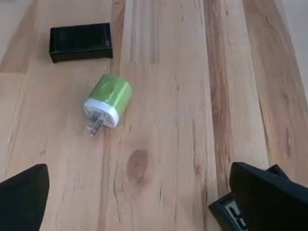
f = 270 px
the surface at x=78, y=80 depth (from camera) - 0.263 m
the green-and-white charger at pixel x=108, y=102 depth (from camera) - 0.220 m
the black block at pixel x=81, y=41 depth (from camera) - 0.264 m
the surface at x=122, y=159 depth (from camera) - 0.230 m
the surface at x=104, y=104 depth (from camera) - 0.218 m
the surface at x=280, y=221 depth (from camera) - 0.083 m
